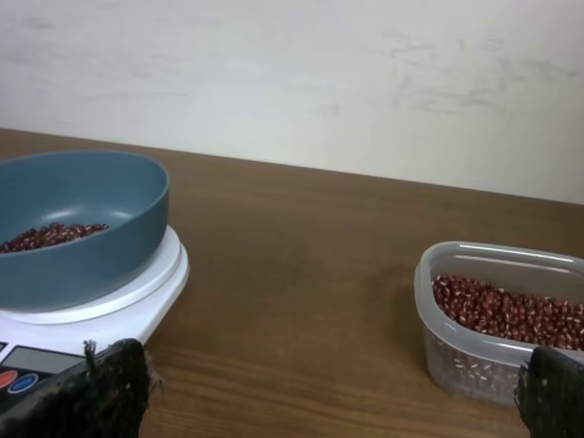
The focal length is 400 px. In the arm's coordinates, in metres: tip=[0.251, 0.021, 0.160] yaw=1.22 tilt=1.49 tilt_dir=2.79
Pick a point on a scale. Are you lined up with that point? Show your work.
Scale: at (15, 347)
Spot straight below the gripper: below the image
Gap right in the image ≈ -0.212 m
Gap up in the image ≈ 0.122 m
Image right, in the arm's axes = (cos(yaw), sin(yaw)) = (cos(1.22), sin(1.22)) = (0.344, 0.939)
Image up, in the arm's axes = (-sin(yaw), cos(yaw)) = (-0.939, 0.344)
Move = gap right · image right + gap up · image up = -0.212 · (0.344, 0.939) + 0.122 · (-0.939, 0.344) = (-0.187, -0.157) m
Goal = tip + move = (0.251, 0.021) + (-0.187, -0.157) = (0.064, -0.136) m
Distance to move = √((-0.187)² + (-0.157)²) = 0.244 m
Lined up (within 0.02 m)? 0.244 ≥ 0.02, so no
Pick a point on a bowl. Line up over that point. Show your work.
Bowl: at (84, 187)
Spot straight below the gripper: below the image
Gap right in the image ≈ -0.236 m
Gap up in the image ≈ 0.266 m
Image right, in the arm's axes = (cos(yaw), sin(yaw)) = (cos(1.22), sin(1.22)) = (0.344, 0.939)
Image up, in the arm's axes = (-sin(yaw), cos(yaw)) = (-0.939, 0.344)
Move = gap right · image right + gap up · image up = -0.236 · (0.344, 0.939) + 0.266 · (-0.939, 0.344) = (-0.331, -0.130) m
Goal = tip + move = (0.251, 0.021) + (-0.331, -0.130) = (-0.080, -0.109) m
Distance to move = √((-0.331)² + (-0.130)²) = 0.356 m
Lined up to begin with (within 0.02 m)? 0.356 ≥ 0.02, so no
